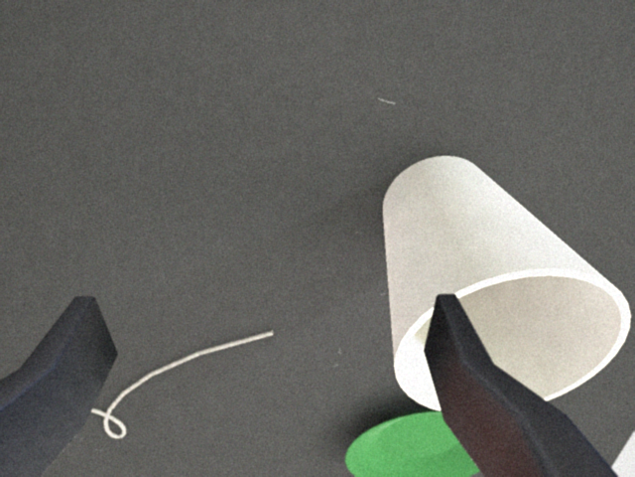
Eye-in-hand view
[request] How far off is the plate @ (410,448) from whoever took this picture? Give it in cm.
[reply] 43.5
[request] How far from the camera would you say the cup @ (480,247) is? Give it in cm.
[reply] 15.5
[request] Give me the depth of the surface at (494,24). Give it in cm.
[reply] 19.4
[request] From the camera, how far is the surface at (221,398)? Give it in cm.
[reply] 37.1
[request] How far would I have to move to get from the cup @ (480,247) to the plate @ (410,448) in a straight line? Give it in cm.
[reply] 35.5
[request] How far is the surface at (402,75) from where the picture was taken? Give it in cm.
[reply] 20.6
